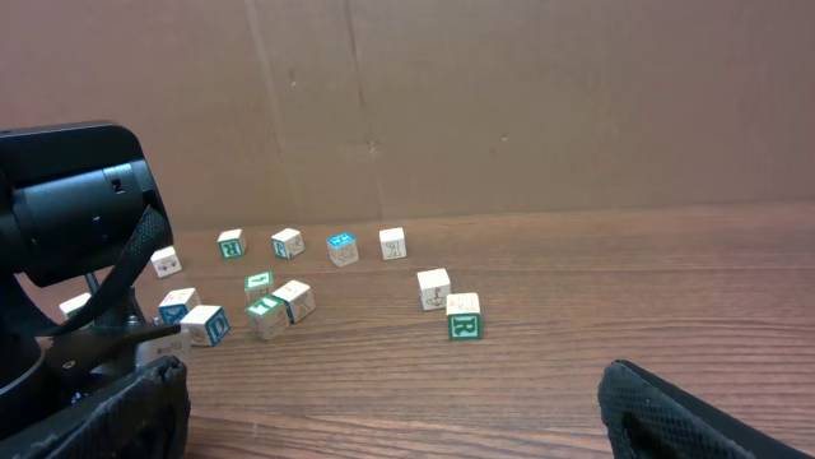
> distance left right from fingers to the blue-marked cube at (344, 254)? No need to be exact. Reply in plain English.
Compared with the fingertips, the blue-marked cube at (344, 254) sits off to the side by 8 centimeters left.
> distance left right from fingers to the teal-lettered cube at (462, 301)? No need to be exact. Reply in plain English.
Compared with the fingertips, the teal-lettered cube at (462, 301) sits off to the side by 5 centimeters right.
> distance left right from fingers to the small white-sided wooden cube at (434, 281)? No need to be exact. Reply in plain English.
Compared with the fingertips, the small white-sided wooden cube at (434, 281) sits off to the side by 3 centimeters right.
> how far till the fingertips are even with the blue-marked cube at (344, 254)
No need to be exact. Reply in plain English.
Ignoring sideways offset, the blue-marked cube at (344, 254) is ahead of the fingertips along the gripper's pointing direction by 40 centimeters.
